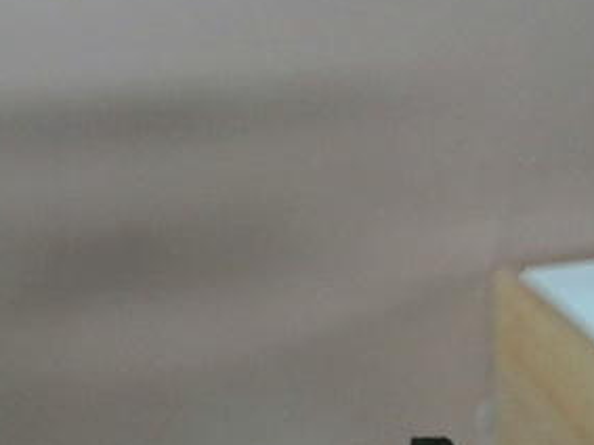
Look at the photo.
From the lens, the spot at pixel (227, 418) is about 57.3 cm away.
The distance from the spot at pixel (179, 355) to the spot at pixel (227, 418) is 6.0 cm.
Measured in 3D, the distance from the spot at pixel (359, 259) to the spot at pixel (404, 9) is 16.6 cm.
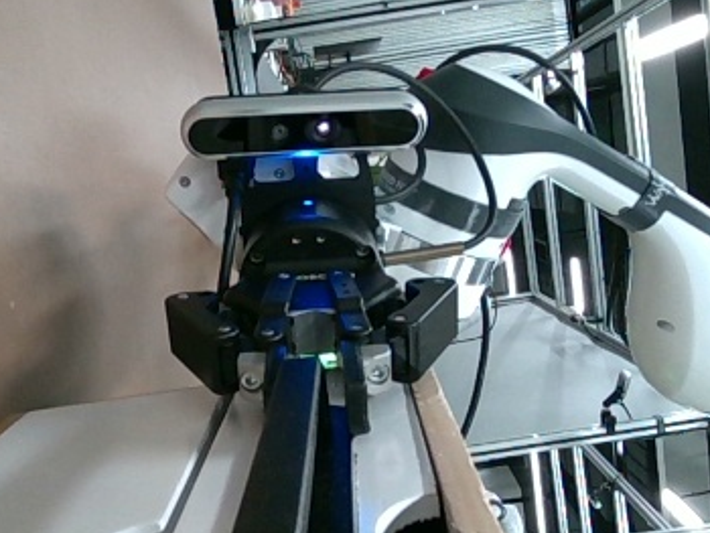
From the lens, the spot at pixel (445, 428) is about 27.6 cm away.
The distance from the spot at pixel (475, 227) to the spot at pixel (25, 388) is 28.9 cm.
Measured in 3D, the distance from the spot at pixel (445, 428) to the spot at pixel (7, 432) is 20.0 cm.
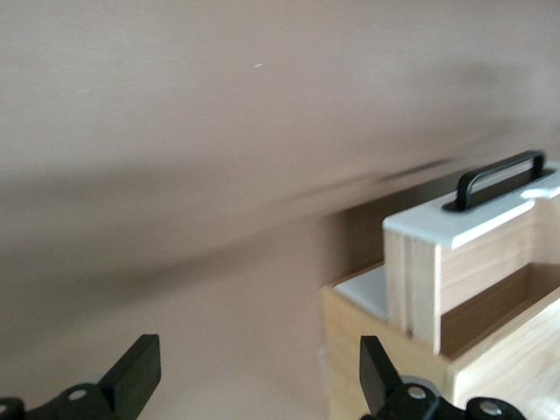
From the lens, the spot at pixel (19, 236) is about 27.4 cm away.
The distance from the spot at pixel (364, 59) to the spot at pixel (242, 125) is 18.8 cm.
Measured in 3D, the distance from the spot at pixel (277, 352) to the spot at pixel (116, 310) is 22.3 cm.
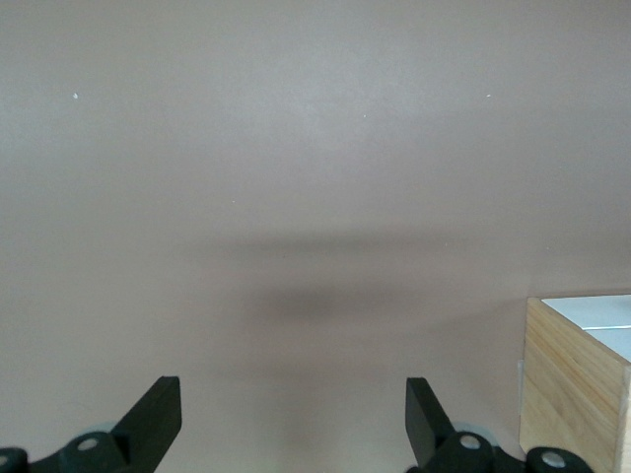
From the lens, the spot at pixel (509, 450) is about 62.5 cm away.
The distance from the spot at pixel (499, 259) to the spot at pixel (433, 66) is 28.7 cm.
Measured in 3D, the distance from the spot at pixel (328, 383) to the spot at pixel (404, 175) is 34.6 cm.
